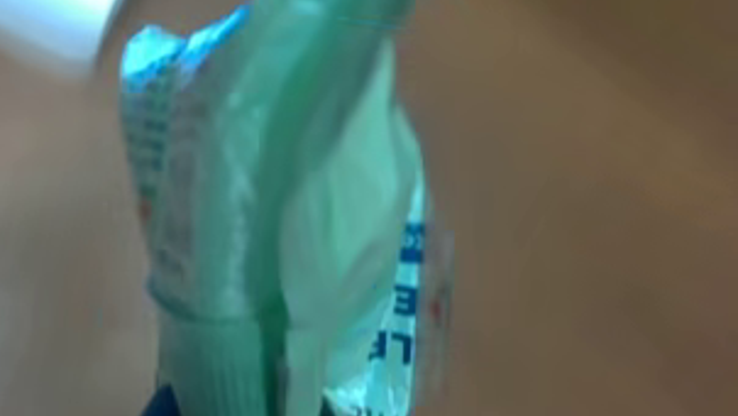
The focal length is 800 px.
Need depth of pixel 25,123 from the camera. Pixel 25,123 sits about 30.7 cm away.
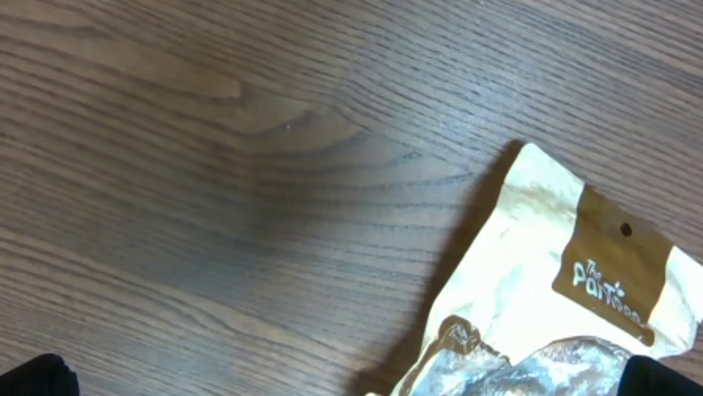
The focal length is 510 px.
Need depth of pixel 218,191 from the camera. Pixel 218,191 sits about 28.5 cm away.
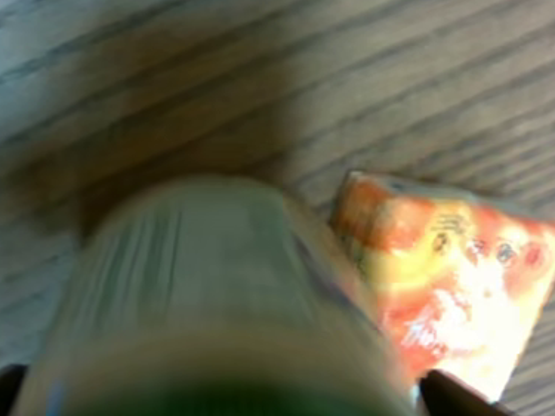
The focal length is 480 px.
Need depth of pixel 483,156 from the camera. Pixel 483,156 sits about 13.9 cm away.
